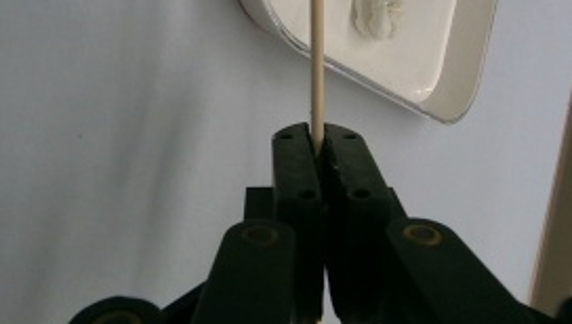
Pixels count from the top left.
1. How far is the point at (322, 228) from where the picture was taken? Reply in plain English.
It's about 7.7 cm away.
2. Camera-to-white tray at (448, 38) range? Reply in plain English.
Around 22.2 cm.
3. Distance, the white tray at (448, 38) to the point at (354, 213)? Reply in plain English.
Straight line: 17.6 cm.
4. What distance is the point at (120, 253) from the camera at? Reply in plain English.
Roughly 11.9 cm from the viewpoint.
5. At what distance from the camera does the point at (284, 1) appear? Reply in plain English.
Roughly 14.2 cm from the viewpoint.
